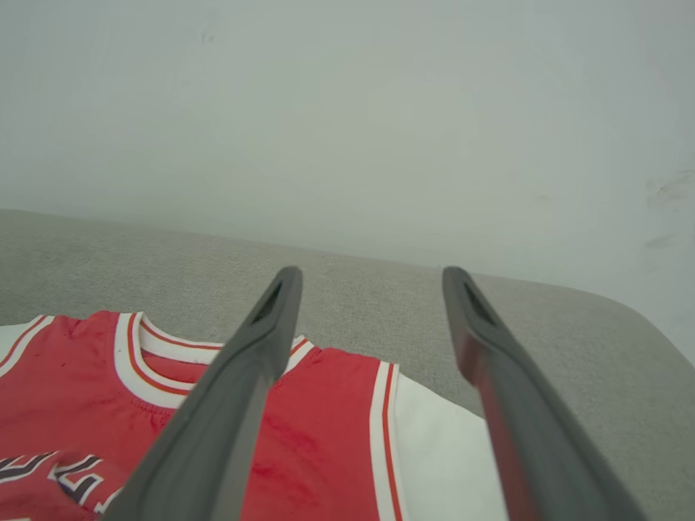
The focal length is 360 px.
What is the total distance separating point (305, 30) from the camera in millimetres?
498

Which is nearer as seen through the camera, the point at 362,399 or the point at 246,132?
the point at 362,399

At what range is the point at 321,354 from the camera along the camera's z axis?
0.287 m

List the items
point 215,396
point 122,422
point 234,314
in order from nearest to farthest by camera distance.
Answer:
point 215,396
point 122,422
point 234,314

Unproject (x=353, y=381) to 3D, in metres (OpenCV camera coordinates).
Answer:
(0.005, 0.092, 0.269)

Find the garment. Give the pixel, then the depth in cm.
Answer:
[72, 404], 24.0 cm

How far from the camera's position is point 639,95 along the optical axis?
45.2 cm

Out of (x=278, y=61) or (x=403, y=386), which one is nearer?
(x=403, y=386)

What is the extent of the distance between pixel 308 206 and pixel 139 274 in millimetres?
302

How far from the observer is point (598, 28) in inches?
16.88

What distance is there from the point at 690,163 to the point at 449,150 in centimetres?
35.4

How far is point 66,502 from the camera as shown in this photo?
168mm

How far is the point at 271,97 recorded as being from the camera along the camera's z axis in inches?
21.62

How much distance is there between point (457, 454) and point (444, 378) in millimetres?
64

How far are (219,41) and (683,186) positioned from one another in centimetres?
73.1

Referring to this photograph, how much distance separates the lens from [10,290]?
34.8 centimetres

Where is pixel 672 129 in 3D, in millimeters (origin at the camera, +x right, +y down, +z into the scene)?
(462, -186, 461)

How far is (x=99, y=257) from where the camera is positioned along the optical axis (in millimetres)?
417
